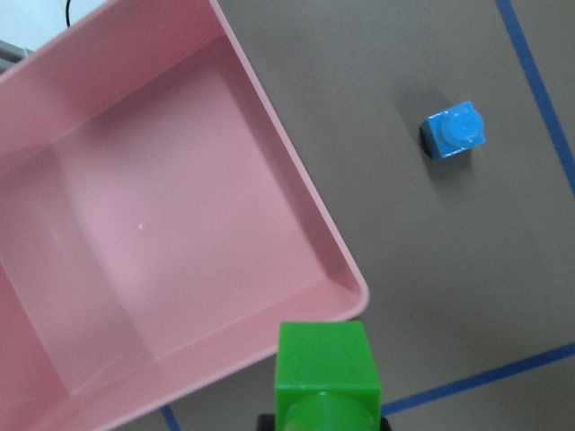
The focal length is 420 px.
Q: Find the real distance, not the image one, between the point at (493, 113) and the point at (414, 348).
A) 4.3 cm
B) 2.0 cm
C) 19.9 cm
D) 9.3 cm
A: C
Q: Give the depth of the point at (116, 164) relative to the camera.
A) 140.2 cm
B) 37.3 cm
C) 72.3 cm
D) 19.2 cm
A: B
Q: How far does the point at (509, 200) lie from the point of view of this shot?
A) 32.5 cm
B) 15.5 cm
C) 67.9 cm
D) 142.1 cm
A: A
